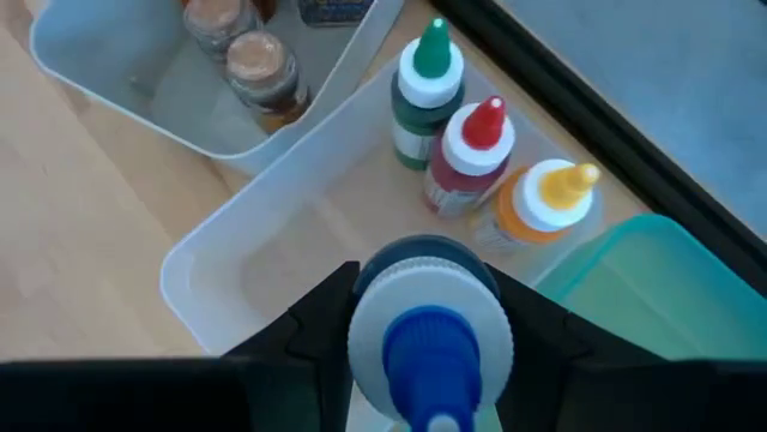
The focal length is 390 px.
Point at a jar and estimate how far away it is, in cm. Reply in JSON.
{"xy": [270, 88], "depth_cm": 21.3}
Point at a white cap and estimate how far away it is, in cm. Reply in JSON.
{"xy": [547, 220], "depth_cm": 15.0}
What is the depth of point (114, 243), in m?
0.255
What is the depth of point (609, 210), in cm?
24.5
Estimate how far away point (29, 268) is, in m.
0.254
